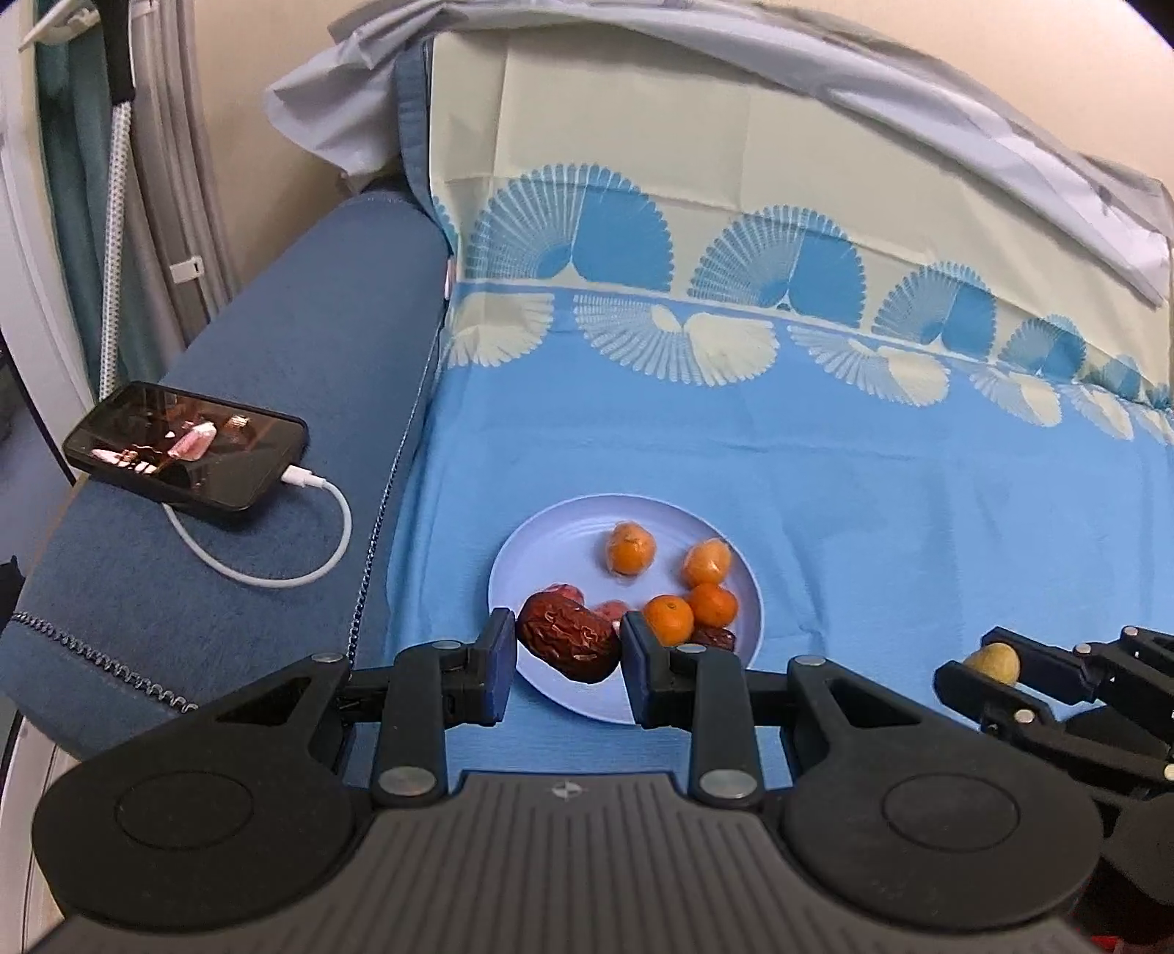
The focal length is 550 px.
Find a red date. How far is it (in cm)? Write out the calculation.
Location: (569, 637)
Endpoints: (527, 600), (611, 673)
Size in the image = √((611 − 527)² + (673 − 600)²) = 111 px
Actual size ≈ 2.9 cm
Distance from the camera = focal length × actual size / size in the image = 550 × 2.9 / 111 = 14.4 cm
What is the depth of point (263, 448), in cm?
26.0
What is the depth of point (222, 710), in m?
0.069
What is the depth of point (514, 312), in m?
0.670
